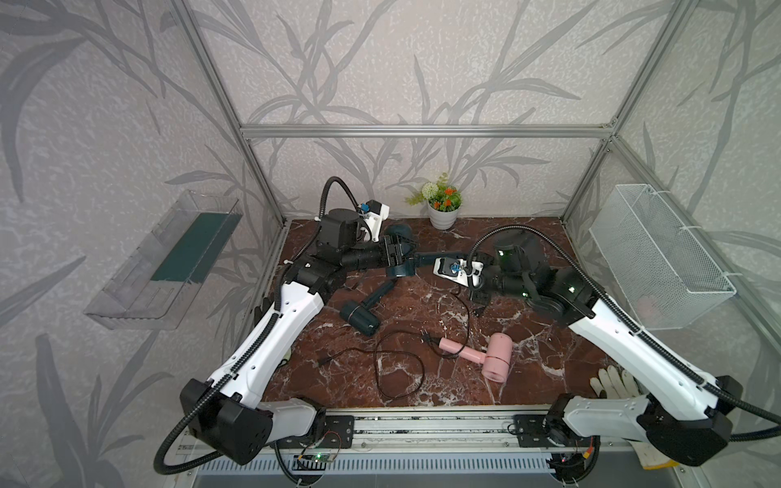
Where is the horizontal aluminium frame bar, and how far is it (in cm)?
(387, 131), 98.3 cm
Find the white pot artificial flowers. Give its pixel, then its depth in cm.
(444, 201), 107.0 cm
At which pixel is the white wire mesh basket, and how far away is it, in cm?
(662, 285), 78.1 cm
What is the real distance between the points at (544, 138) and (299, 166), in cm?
85.8
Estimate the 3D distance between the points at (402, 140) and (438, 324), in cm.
61.6
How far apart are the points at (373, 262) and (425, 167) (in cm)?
59.6
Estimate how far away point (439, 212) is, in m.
1.098
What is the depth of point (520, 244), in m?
0.466
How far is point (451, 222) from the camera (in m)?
1.169
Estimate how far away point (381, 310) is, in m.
0.971
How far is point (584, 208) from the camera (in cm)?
116.0
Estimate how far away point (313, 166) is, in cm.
108.2
